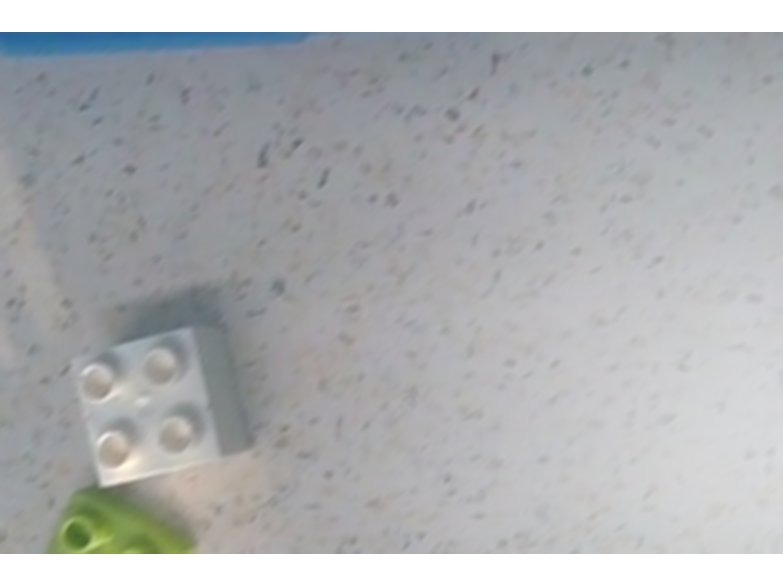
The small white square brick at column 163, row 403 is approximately 0.035m in width.
